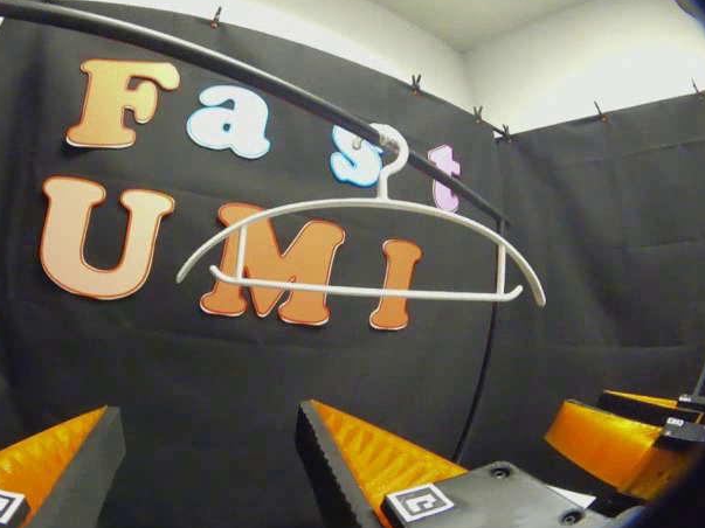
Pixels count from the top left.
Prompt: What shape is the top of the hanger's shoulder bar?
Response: A wide, shallow arch.

Prompt: How far off is the black rail at 164,49 from whoever took this picture in m? Roughly is fine. Format: JSON
Response: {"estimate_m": 0.21}

Prompt: Work out how far the spot at 388,123 is from the camera's viewpoint. (Unit: m) Roughly is fine. Format: JSON
Response: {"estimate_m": 1.18}

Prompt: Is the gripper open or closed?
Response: It's open.

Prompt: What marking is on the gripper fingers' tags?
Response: They have black-and-white square marker patterns.

